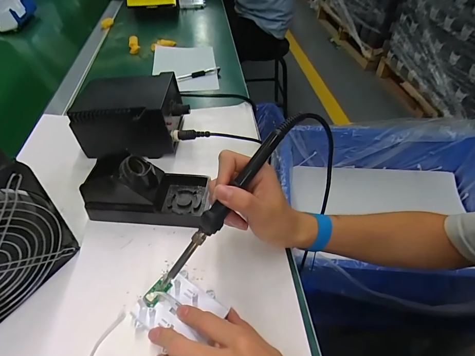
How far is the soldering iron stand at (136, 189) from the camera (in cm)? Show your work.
Opposite edges: (79, 187), (207, 196)
Actual size ≈ 16.2 cm
Apparent size = sqrt((207 - 79)^2 + (196 - 187)^2) = 128 px
Focal length ≈ 290 px
Depth = focal length * actual size / apparent size = 290 * 16.2 / 128 = 36.7 cm
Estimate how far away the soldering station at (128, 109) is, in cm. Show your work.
Opposite edges: (66, 113), (189, 113)
Actual size ≈ 19.7 cm
Apparent size = 189 - 66 = 123 px
Depth = focal length * actual size / apparent size = 290 * 19.7 / 123 = 46.4 cm
